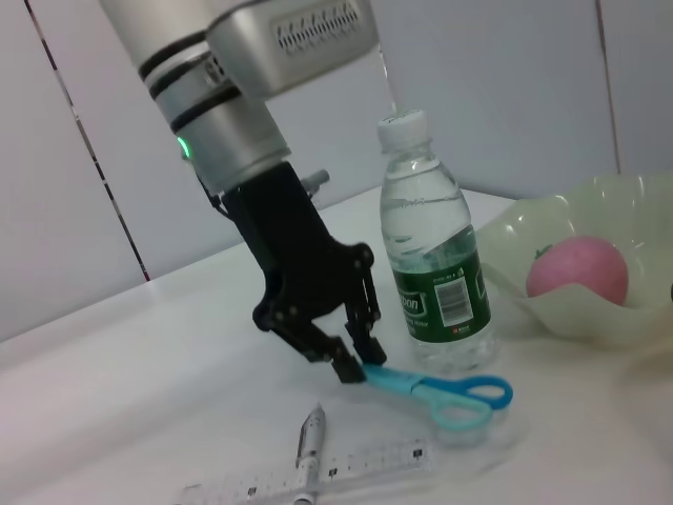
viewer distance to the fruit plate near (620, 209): 52.8 cm
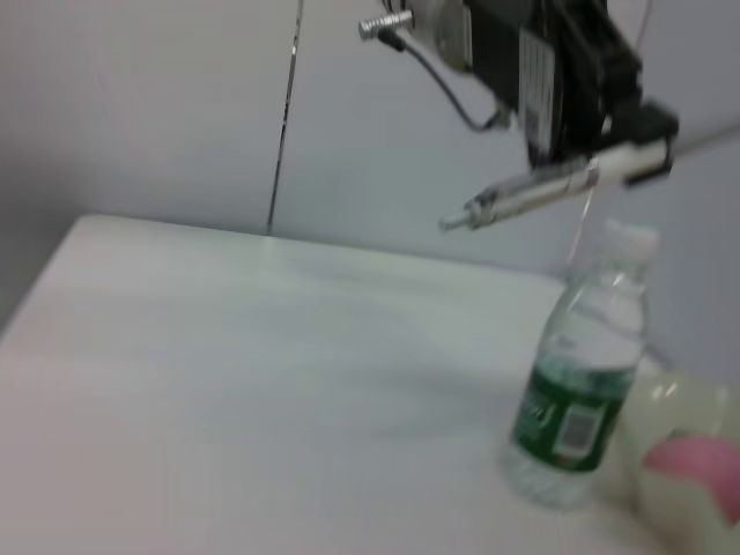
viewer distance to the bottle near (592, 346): 40.4 cm
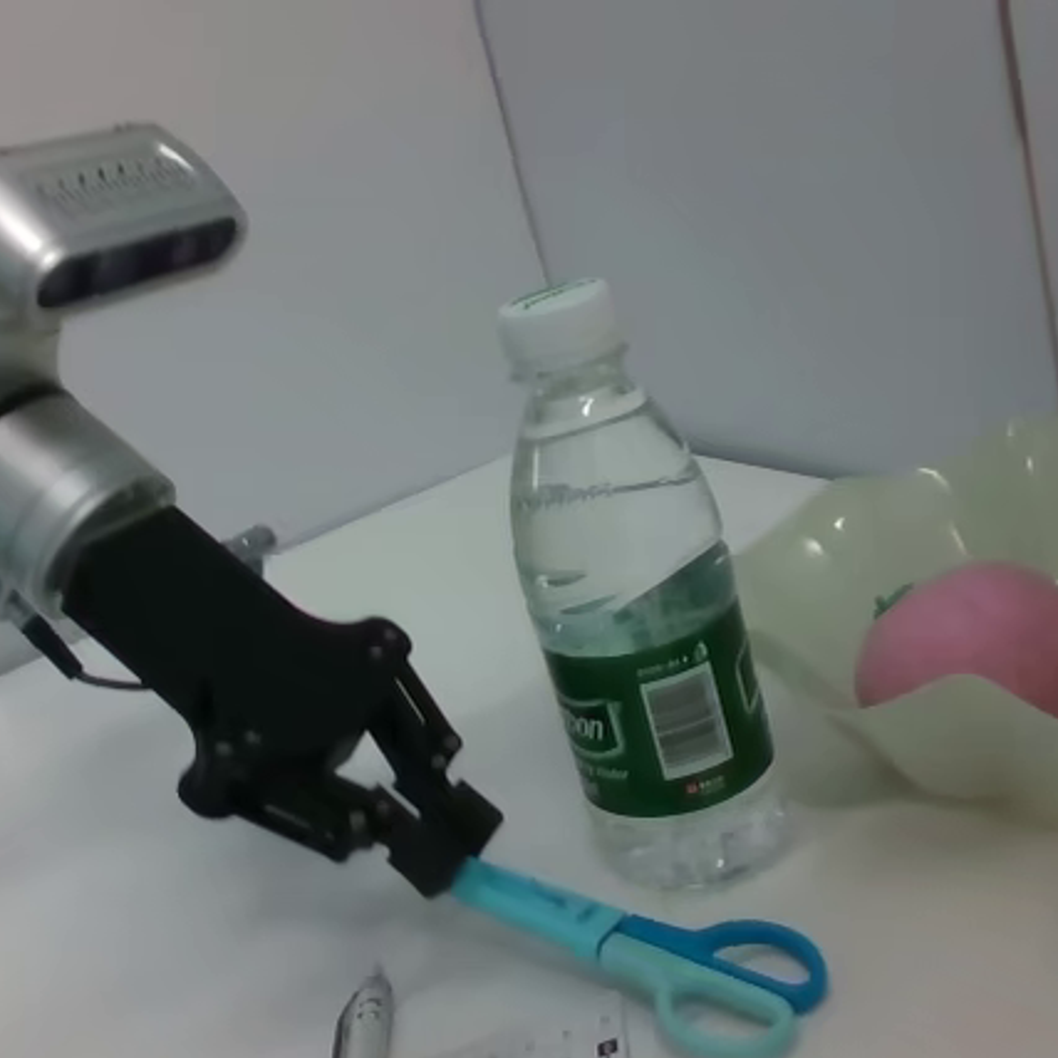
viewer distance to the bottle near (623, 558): 40.2 cm
